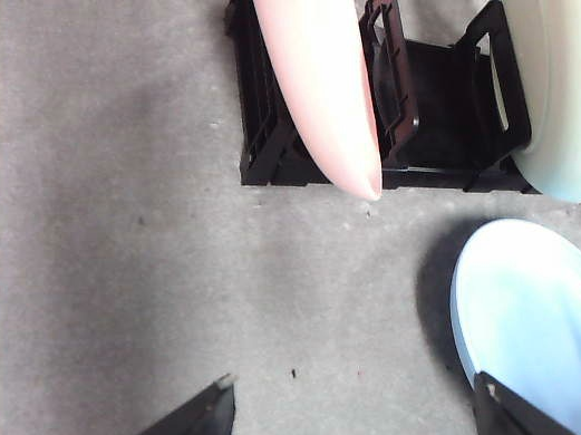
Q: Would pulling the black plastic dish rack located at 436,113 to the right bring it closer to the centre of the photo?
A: No.
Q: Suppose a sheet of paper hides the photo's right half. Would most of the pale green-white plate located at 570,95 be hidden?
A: Yes.
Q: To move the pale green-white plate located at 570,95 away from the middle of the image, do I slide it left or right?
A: Right.
